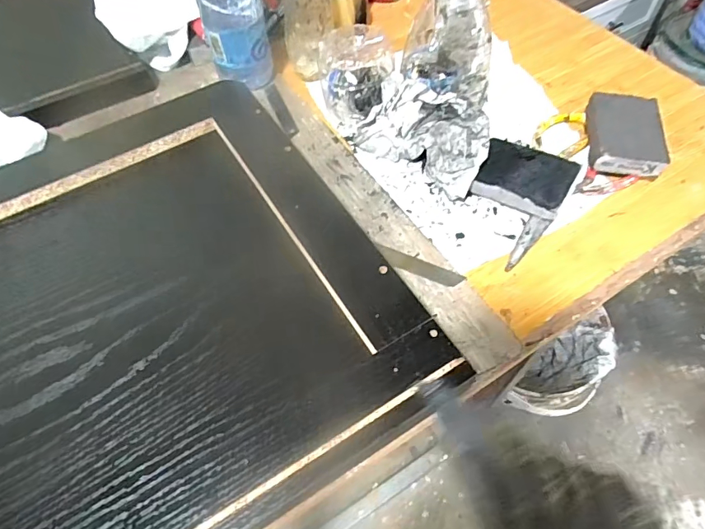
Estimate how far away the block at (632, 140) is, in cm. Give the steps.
Endpoints: (625, 94), (625, 175)
Physical span: about 8.8 cm
Span in pixels = 175 - 94 = 81 px
Focal length: about 460 px
Distance from the camera = focal length * physical span / span in pixels = 460 * 8.8 / 81 = 50.0 cm
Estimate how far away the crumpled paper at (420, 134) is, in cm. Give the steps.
Endpoints: (375, 107), (483, 163)
Physical span: about 13.1 cm
Span in pixels = sqrt((483 - 375)^2 + (163 - 107)^2) = 122 px
Distance from the camera = focal length * physical span / span in pixels = 460 * 13.1 / 122 = 49.4 cm
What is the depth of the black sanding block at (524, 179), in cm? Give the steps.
Endpoints: (482, 163), (567, 194)
Physical span: about 9.3 cm
Span in pixels = sqrt((567 - 482)^2 + (194 - 163)^2) = 90 px
Distance from the camera = focal length * physical span / span in pixels = 460 * 9.3 / 90 = 47.5 cm
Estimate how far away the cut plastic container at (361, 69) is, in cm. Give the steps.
Endpoints: (356, 24), (356, 125)
Physical span: about 11.6 cm
Span in pixels = 125 - 24 = 101 px
Distance from the camera = focal length * physical span / span in pixels = 460 * 11.6 / 101 = 52.8 cm
